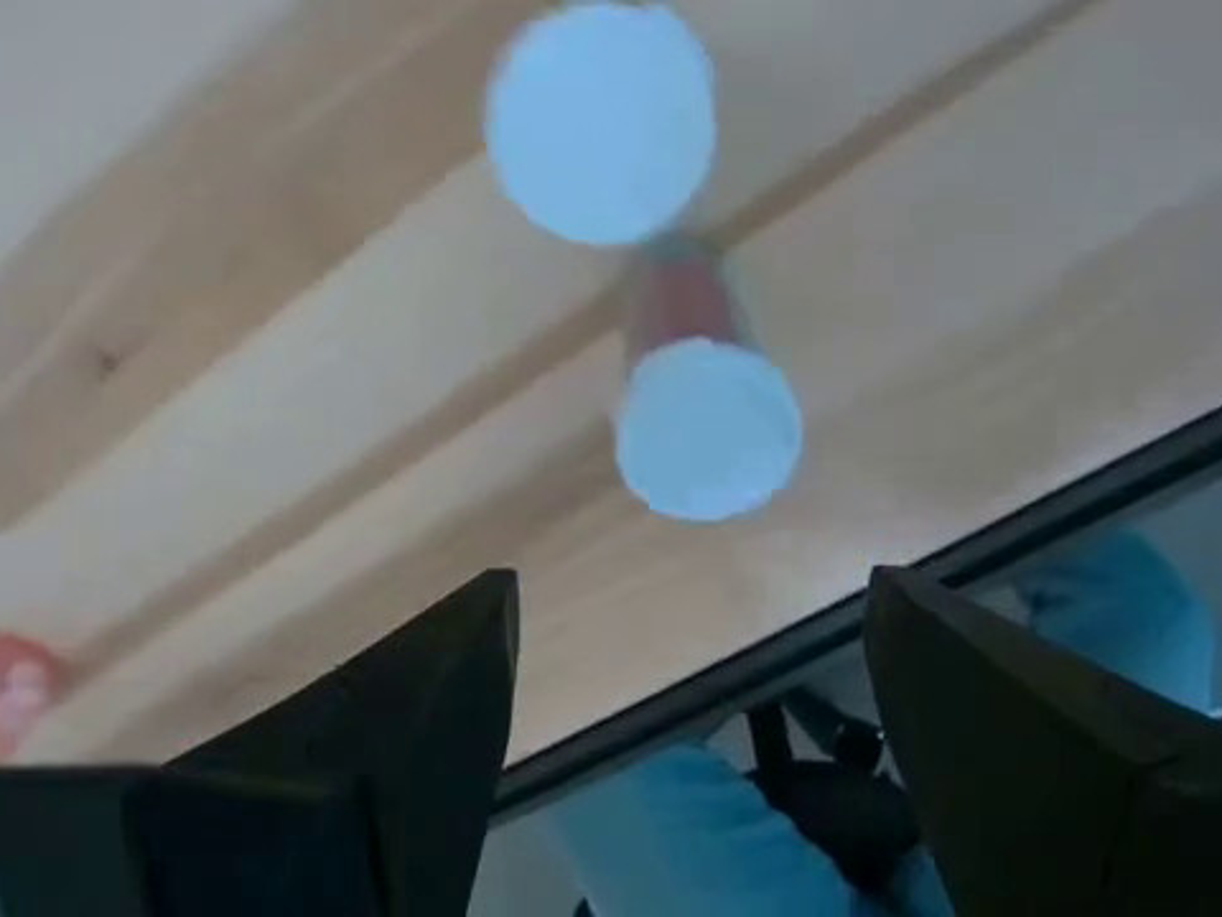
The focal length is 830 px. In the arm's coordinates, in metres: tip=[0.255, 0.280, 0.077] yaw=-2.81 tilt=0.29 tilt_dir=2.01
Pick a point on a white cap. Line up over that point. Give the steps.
White cap: pixel (599, 110)
Spot straight below the gripper: (655, 320)
Gap right in the image ≈ -0.012 m
Gap up in the image ≈ 0.057 m
Image right, in the arm's axes = (cos(yaw), sin(yaw)) = (cos(-2.81), sin(-2.81)) = (-0.946, -0.326)
Image up, in the arm's axes = (-sin(yaw), cos(yaw)) = (0.326, -0.946)
Move = gap right * image right + gap up * image up = -0.012 * (-0.946, -0.326) + 0.057 * (0.326, -0.946) = (0.030, -0.050) m
Goal = tip + move = (0.255, 0.280) + (0.030, -0.050) = (0.285, 0.230) m
Length of the move = sqrt(0.030^2 + (-0.050)^2) = 0.058 m
Already lined up (within 0.02 m)? 0.058 >= 0.02, so no
